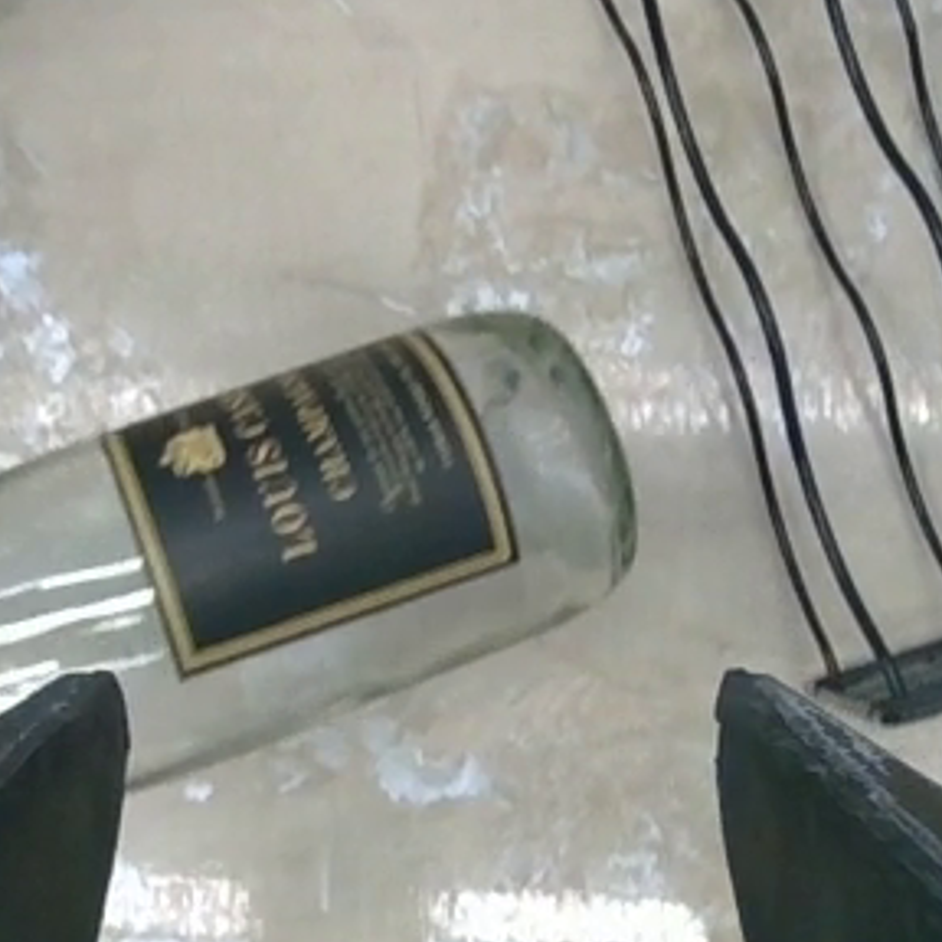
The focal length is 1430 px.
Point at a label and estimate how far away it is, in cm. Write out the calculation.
Position in the image: (312, 488)
Edges: (148, 555), (482, 440)
Span in pixels = sqrt((482 - 148)^2 + (555 - 440)^2) = 353 px
Real span ≈ 7.8 cm
Distance from the camera = focal length * real span / span in pixels = 1430 * 7.8 / 353 = 31.6 cm
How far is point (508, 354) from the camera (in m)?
0.328
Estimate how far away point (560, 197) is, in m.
0.443
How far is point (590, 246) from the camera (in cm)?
44.1
